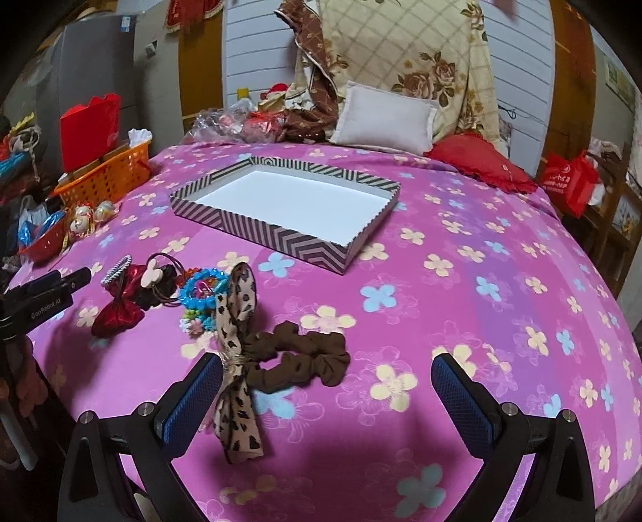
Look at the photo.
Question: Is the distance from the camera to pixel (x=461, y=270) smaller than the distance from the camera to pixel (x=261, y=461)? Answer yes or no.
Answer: no

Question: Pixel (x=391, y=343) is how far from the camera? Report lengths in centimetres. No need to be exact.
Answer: 20 cm

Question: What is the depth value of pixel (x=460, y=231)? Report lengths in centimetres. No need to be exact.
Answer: 35 cm

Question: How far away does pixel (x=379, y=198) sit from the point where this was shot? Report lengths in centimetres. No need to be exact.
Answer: 40 cm

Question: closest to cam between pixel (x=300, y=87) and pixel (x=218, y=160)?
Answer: pixel (x=218, y=160)

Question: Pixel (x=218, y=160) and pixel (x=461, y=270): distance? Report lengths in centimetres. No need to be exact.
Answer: 68 cm

